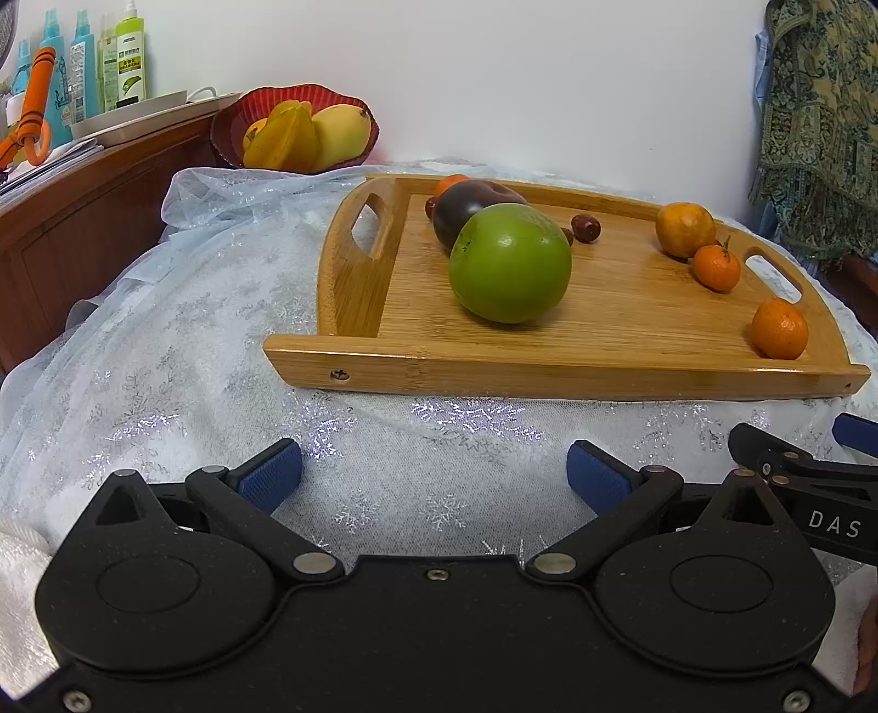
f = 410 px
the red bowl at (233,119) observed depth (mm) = 429
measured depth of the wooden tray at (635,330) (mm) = 212
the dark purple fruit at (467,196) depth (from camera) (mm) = 235
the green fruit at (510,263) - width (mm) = 56
